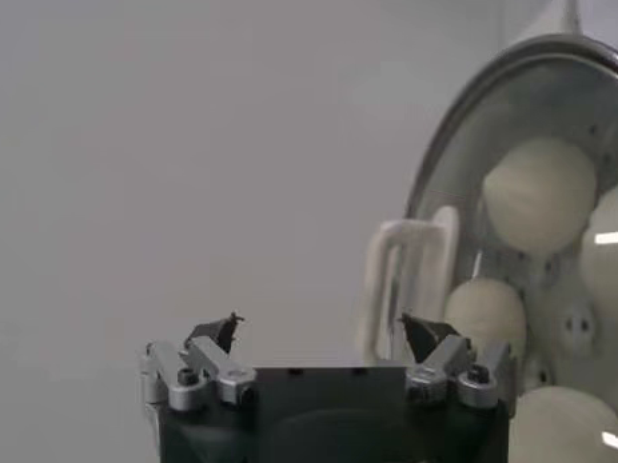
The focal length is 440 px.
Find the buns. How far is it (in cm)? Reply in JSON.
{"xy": [538, 194], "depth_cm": 26.4}
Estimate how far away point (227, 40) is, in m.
0.634
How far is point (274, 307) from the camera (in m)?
0.579
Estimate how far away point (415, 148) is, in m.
0.646
